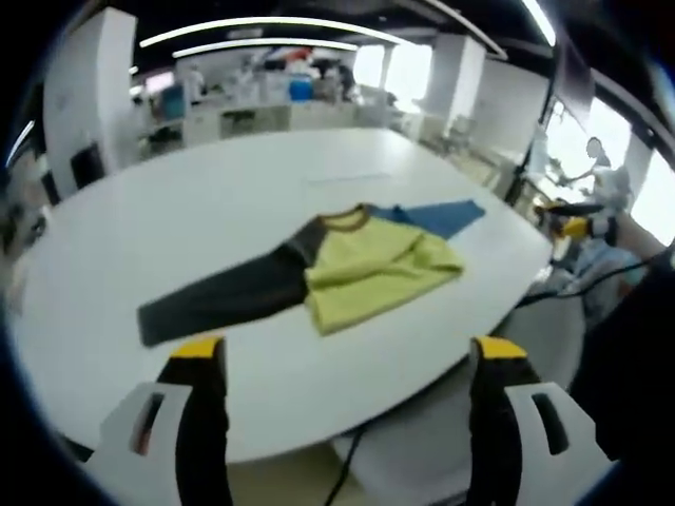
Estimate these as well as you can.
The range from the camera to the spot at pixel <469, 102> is 132.2in.
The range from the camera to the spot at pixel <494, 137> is 148.2in.
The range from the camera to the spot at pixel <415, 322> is 13.5in.
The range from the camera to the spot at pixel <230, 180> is 23.5in.
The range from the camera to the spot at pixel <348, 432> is 8.3in.
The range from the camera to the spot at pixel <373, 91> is 80.8in.
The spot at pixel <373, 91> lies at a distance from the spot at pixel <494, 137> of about 138.1in.
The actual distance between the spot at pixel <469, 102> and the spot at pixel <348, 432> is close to 201.4in.
